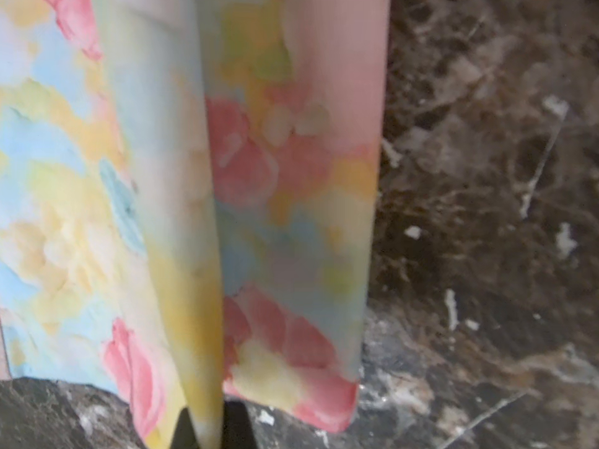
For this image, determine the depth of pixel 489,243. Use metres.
0.106 m from the camera.
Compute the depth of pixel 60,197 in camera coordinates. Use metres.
The depth is 0.115 m.
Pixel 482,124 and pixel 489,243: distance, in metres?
Close to 0.026 m.
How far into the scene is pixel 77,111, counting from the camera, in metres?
I'd estimate 0.102 m.
